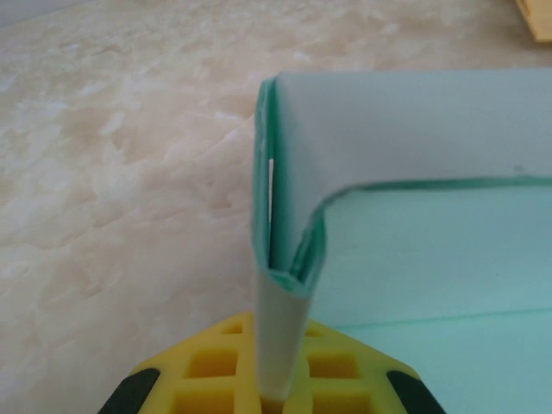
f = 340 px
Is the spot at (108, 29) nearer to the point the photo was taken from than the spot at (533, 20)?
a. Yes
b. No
b.
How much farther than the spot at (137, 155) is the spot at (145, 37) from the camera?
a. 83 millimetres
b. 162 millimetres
a.
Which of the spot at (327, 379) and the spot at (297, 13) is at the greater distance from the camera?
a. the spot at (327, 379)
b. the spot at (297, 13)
b.
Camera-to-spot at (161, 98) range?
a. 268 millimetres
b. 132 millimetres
a.
